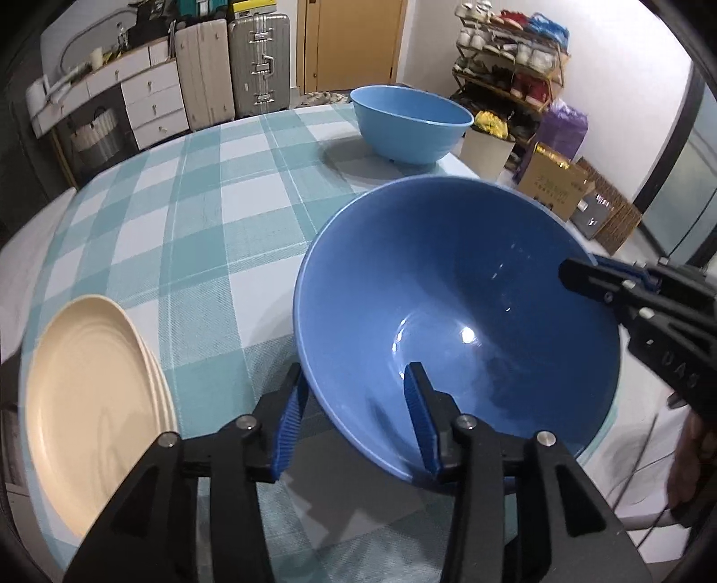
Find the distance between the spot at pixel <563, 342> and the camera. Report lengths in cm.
The depth is 13.8 centimeters.
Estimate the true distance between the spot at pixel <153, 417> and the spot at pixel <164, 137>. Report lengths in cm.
Estimated: 176.0 centimeters.
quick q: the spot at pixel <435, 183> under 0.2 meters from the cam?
Yes.
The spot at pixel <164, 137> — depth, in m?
The depth is 1.130 meters.
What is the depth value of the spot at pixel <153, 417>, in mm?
The depth is 130 millimeters.
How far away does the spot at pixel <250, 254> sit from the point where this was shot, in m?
Depth: 0.239 meters.
